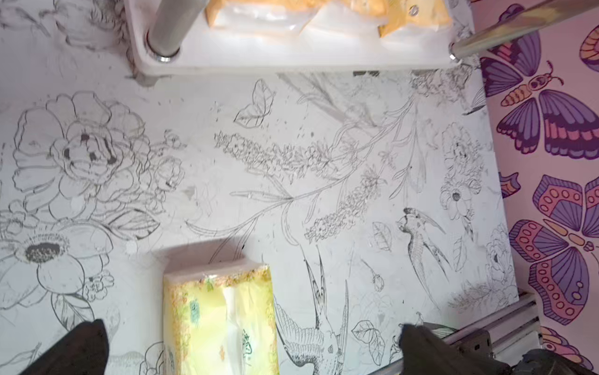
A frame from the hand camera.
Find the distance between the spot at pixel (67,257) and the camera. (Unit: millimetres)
Roughly 236 mm from the viewpoint.
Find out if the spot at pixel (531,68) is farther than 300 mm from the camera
yes
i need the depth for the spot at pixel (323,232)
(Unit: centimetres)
Depth: 40.3 cm.
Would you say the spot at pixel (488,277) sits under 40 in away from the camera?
yes
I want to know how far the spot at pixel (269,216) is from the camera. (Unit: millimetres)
I'd estimate 357 mm.
